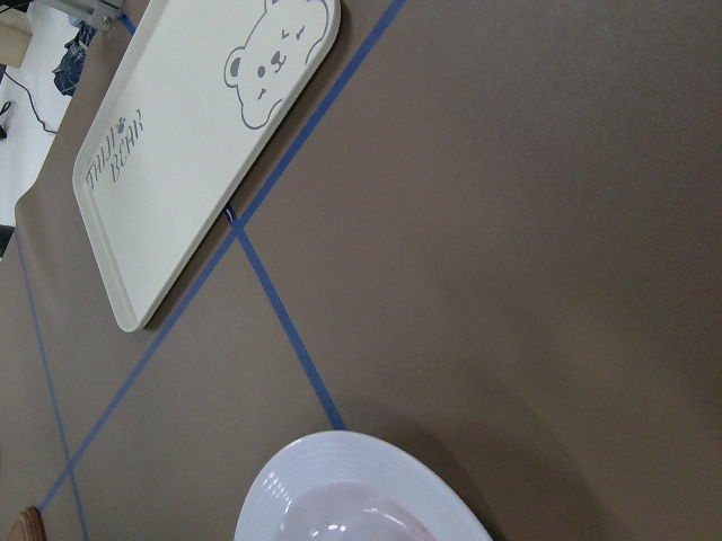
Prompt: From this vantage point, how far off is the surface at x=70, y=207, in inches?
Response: 26.2in

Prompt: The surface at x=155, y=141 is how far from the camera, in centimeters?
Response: 53.3cm

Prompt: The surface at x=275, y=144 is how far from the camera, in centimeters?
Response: 41.3cm

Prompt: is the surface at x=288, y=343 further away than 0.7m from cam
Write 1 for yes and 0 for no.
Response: 0

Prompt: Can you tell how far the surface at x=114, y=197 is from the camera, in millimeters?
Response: 584mm

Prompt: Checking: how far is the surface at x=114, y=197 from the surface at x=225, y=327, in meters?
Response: 0.254m

